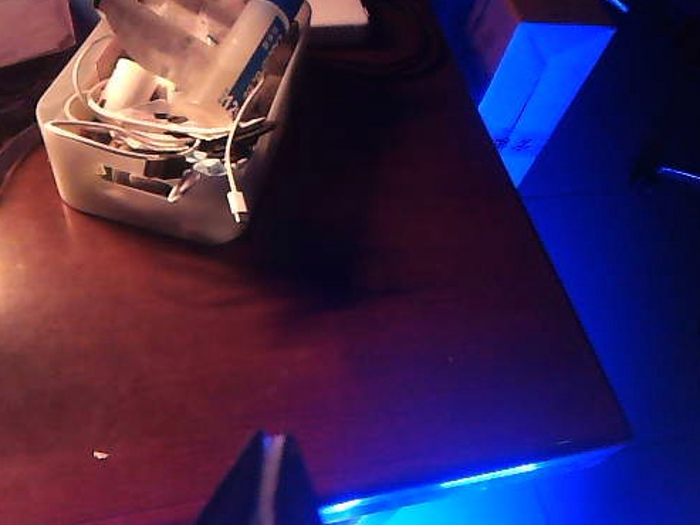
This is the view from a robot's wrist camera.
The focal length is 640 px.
Query: Robot hand: nearer to the translucent box seen at (151, 199) or to the liquid glue seen at (260, 41)?
[a] the liquid glue
[b] the translucent box
Result: [b]
